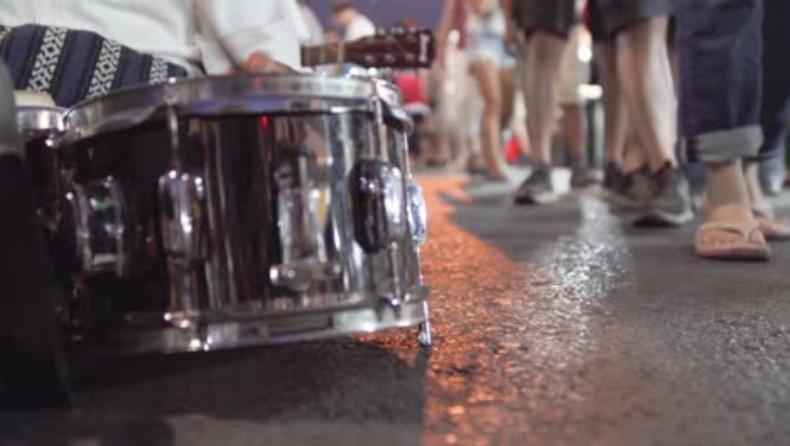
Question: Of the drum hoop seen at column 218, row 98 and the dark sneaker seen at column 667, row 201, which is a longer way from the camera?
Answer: the dark sneaker

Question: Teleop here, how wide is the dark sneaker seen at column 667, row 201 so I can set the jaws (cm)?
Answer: roughly 9.9 cm

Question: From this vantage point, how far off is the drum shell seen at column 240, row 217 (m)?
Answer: roughly 1.448 m

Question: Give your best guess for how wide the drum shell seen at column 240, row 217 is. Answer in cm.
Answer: roughly 31.5 cm

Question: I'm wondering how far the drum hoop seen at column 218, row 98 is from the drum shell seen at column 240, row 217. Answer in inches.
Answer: roughly 5.5 in

